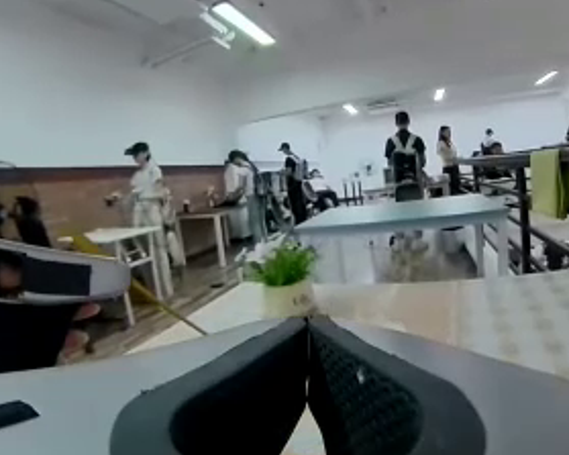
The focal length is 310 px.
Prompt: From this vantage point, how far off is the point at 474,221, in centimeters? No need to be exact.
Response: Somewhere near 111 cm.

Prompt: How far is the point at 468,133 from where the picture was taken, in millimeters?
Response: About 3283 mm from the camera.

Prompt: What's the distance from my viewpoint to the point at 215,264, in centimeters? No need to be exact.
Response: Maybe 299 cm.

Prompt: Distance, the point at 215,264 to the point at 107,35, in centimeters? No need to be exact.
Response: About 230 cm.

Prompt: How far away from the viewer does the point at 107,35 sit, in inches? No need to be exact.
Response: I'd estimate 84 in.

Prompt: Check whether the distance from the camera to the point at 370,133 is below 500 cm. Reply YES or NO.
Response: YES.

